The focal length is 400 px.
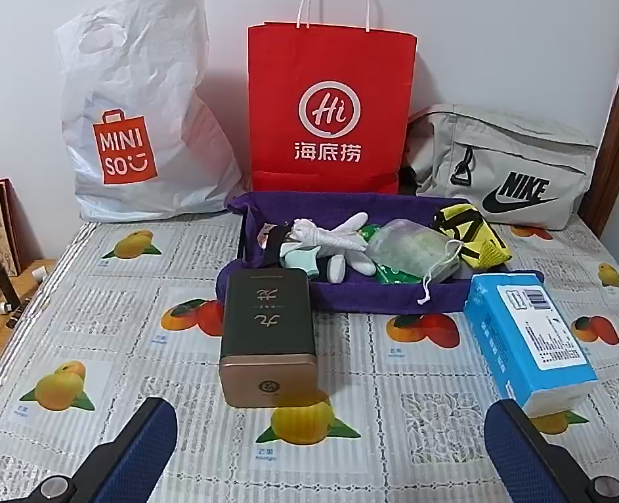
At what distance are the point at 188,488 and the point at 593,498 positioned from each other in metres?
0.29

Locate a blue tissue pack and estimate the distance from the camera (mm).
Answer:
[528, 343], 331 mm

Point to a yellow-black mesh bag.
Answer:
(472,235)

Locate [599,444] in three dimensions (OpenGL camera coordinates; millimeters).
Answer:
(289, -186, -289)

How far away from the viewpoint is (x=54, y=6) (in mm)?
507

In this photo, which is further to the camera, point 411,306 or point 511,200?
point 511,200

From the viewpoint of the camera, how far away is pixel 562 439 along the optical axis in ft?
0.98

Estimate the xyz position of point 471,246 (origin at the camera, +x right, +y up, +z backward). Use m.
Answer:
(0.195, 0.009, -0.461)

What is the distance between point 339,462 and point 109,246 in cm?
42.0

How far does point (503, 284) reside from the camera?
1.302 feet

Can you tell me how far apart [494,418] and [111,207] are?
0.58 m

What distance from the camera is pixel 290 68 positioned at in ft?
1.67

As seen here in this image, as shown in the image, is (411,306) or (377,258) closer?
(411,306)

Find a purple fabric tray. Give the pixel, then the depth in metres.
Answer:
[371, 298], 0.424 metres

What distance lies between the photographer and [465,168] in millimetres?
584

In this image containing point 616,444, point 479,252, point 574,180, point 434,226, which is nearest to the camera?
point 616,444

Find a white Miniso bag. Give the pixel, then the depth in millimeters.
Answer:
[133,118], 451 millimeters

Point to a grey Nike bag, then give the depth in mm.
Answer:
(509,166), 567 mm

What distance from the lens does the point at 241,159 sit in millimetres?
674

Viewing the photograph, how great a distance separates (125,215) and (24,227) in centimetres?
41.4

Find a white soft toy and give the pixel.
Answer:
(337, 239)

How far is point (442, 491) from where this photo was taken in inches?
10.65

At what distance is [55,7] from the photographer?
1.670ft
